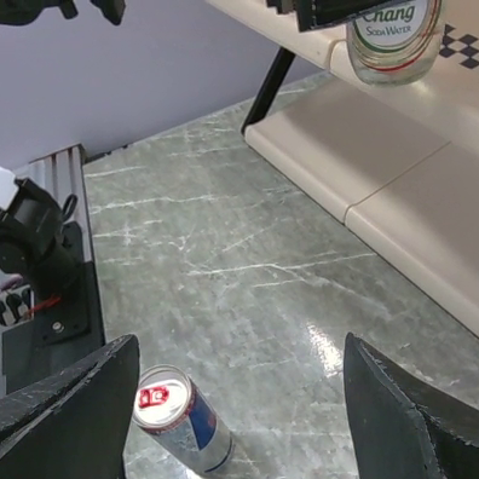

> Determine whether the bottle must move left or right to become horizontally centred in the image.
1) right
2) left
2) left
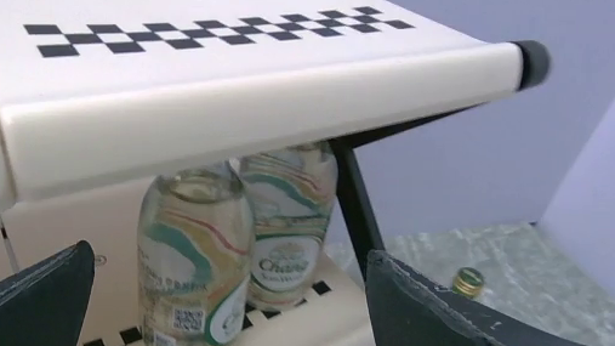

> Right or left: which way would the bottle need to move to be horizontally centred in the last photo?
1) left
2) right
2) right
